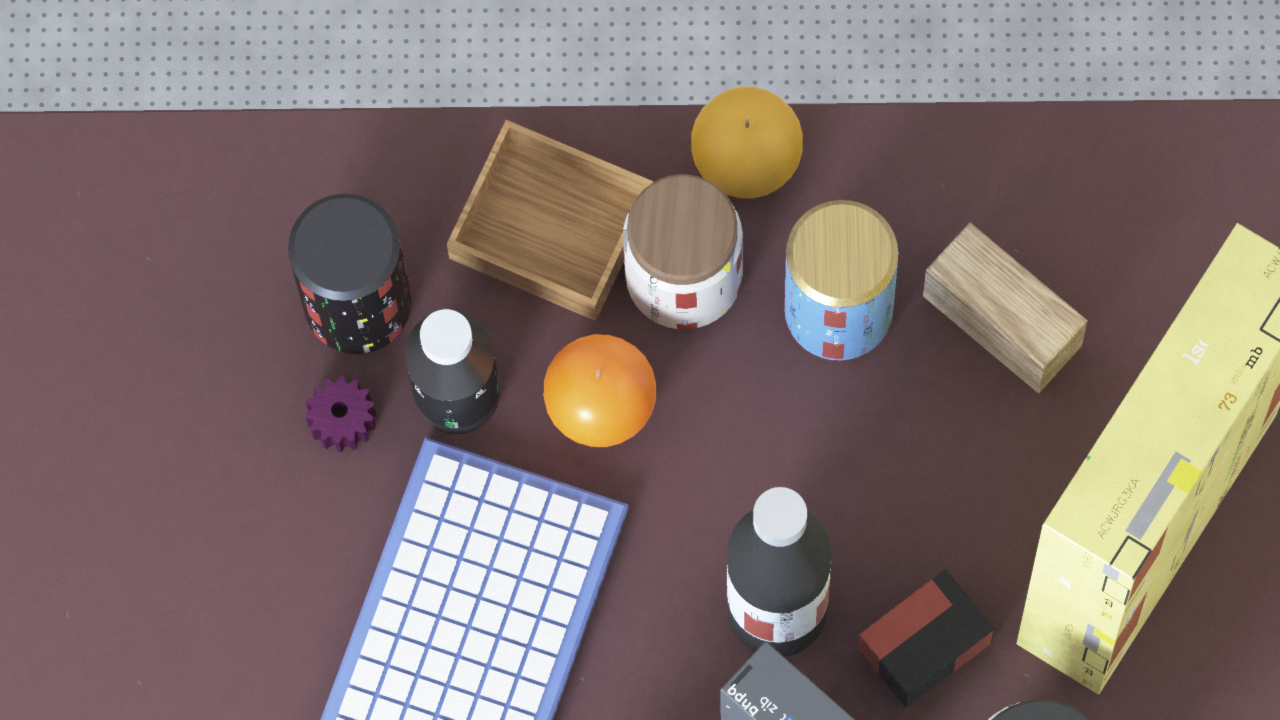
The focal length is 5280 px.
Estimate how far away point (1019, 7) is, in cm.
424.4
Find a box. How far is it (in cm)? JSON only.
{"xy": [1159, 467], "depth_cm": 288.9}
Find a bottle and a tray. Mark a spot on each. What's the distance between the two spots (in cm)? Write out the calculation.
Bottle: at (778, 574), depth ≈ 300.5 cm
Tray: at (547, 220), depth ≈ 323.8 cm
Offset in the image plane ≈ 24.8 cm
Depth offset = 323.8 − 300.5 = 23.3 cm
Total distance = √(offset in the image plane² + depth offset²) = √(24.8² + 23.3²) = 34.0 cm
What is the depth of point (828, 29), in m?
4.242
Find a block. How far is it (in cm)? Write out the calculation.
Location: (1004, 307)
Opposite edges: (940, 254), (1067, 361)
Span in the image = √((1067 − 940)² + (361 − 254)²) = 166 px
Actual span ≈ 10.0 cm
Distance from the camera = focal length × actual span / span in the image = 5280 × 10.0 / 166 = 318.1 cm
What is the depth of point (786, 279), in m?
3.139
